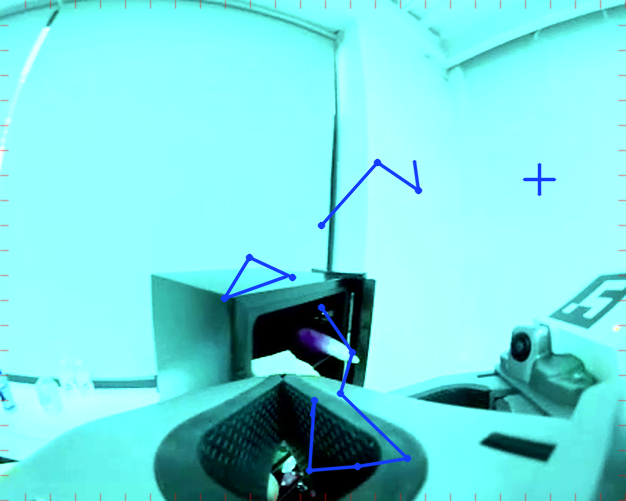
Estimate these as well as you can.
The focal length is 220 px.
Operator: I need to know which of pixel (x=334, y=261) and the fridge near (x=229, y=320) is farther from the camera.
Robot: Pixel (x=334, y=261), it's more distant.
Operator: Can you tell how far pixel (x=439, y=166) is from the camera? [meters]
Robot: Somewhere near 1.4 m.
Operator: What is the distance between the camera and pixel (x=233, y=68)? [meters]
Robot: Roughly 0.9 m from the viewpoint.
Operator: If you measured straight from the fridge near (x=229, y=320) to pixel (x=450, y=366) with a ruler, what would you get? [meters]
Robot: Looks like 1.9 m.
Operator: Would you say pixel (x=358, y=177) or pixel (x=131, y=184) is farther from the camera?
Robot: Pixel (x=358, y=177) is more distant.
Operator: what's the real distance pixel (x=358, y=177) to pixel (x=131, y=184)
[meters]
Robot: Straight line: 1.1 m.
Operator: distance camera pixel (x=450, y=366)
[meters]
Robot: Looks like 1.5 m.
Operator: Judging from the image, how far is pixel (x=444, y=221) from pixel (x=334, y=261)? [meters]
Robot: Around 0.8 m.
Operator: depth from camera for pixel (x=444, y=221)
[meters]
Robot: About 1.4 m.
